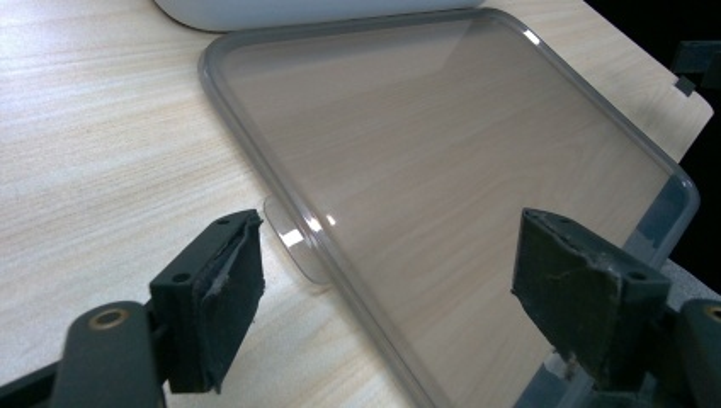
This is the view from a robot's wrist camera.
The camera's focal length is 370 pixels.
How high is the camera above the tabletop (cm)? 13.5
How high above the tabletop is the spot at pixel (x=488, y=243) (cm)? 0.0
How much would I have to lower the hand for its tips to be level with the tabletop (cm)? 4.7
